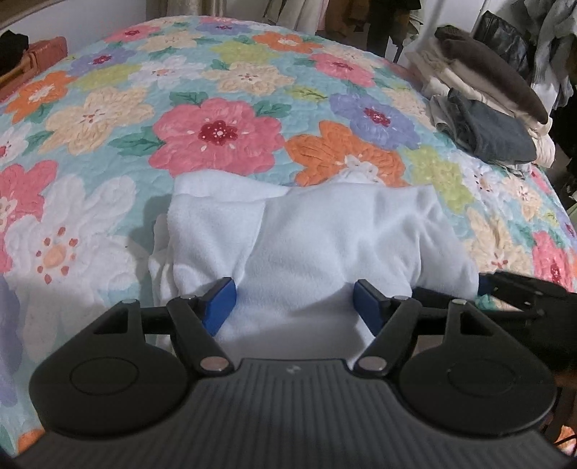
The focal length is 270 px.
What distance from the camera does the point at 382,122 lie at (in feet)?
1.301

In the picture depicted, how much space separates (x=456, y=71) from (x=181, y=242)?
2.335ft

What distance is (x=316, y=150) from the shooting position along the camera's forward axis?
309mm

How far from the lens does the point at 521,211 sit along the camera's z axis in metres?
0.369

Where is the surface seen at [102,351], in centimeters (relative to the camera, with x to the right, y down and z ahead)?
(-5.3, 3.5, 5.6)

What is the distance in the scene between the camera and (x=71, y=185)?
0.206 metres

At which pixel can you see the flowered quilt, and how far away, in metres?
(216, 90), 0.352 metres

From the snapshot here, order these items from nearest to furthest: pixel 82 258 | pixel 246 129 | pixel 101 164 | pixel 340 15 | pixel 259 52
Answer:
pixel 82 258, pixel 101 164, pixel 246 129, pixel 259 52, pixel 340 15

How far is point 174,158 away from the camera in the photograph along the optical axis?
0.256 m

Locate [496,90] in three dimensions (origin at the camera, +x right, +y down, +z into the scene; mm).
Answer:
(533, -356, 473)

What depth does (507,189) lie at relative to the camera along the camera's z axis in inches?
15.58

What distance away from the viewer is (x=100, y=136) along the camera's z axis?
25.1 cm

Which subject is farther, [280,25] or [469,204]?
[280,25]

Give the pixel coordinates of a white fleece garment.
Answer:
(317,235)

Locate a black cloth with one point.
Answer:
(13,42)

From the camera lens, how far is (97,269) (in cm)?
17.3

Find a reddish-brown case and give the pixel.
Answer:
(43, 54)

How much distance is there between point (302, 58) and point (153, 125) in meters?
0.386

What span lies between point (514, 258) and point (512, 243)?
1.19 inches

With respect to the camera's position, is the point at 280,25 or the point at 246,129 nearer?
the point at 246,129

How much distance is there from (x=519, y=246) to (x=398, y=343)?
15.91 inches
